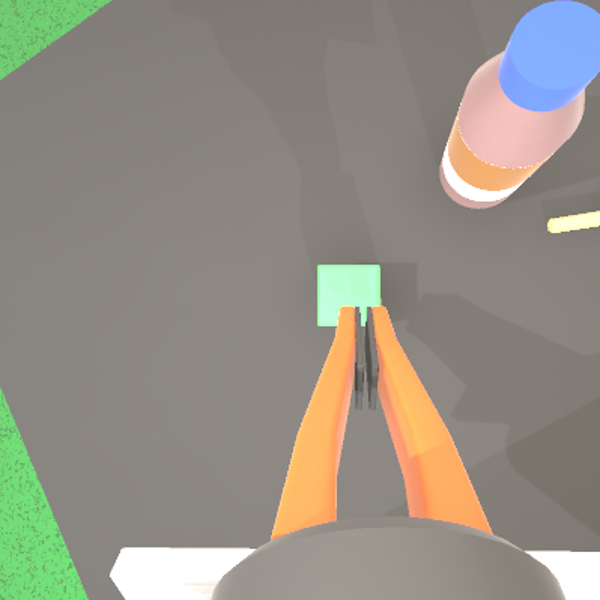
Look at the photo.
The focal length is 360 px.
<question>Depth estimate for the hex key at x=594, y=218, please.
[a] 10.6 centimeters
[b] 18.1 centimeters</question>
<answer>b</answer>
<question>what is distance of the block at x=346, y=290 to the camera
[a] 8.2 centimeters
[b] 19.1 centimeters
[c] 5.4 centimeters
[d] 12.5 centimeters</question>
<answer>b</answer>
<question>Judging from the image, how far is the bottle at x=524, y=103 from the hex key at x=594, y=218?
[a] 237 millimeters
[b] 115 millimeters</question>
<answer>b</answer>
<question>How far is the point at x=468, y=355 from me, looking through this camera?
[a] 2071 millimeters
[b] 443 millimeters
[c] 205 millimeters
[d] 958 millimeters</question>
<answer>c</answer>
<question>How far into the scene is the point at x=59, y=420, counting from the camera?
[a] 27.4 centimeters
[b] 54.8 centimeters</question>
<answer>a</answer>
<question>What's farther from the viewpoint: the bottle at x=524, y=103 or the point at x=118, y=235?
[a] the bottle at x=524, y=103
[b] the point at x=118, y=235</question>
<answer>b</answer>
